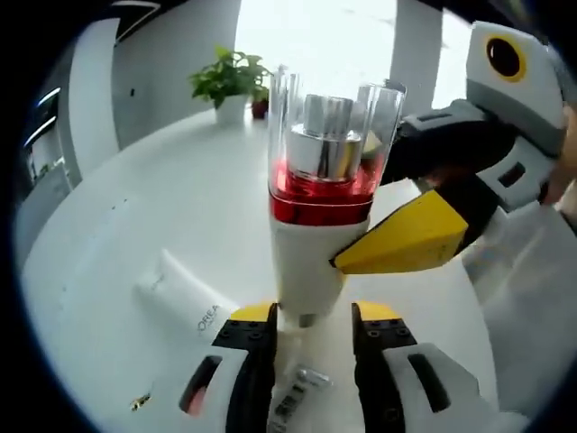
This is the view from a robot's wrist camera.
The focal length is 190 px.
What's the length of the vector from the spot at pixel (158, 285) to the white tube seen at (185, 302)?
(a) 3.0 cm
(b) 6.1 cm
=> (b) 6.1 cm
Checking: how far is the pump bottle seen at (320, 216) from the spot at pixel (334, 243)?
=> 1.2 cm
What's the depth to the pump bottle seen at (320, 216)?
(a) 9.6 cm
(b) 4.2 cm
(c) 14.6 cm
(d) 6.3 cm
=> (d) 6.3 cm
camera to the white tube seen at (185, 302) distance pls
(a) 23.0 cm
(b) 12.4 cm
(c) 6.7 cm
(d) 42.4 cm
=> (b) 12.4 cm
